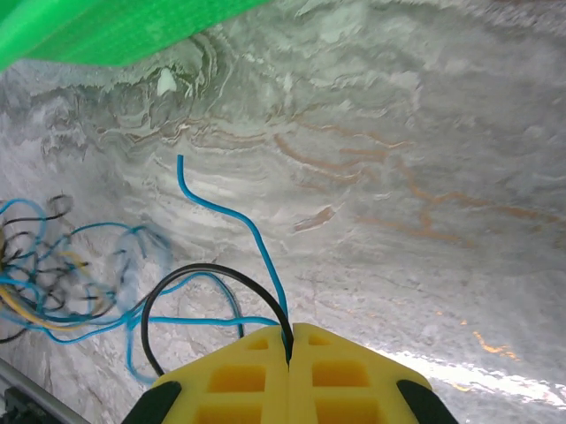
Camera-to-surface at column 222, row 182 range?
207 mm
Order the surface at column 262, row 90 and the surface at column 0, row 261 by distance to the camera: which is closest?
the surface at column 262, row 90
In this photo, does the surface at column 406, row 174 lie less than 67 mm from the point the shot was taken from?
no
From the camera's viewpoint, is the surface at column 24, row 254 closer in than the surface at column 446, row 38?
no
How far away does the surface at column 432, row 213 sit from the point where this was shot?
138 mm
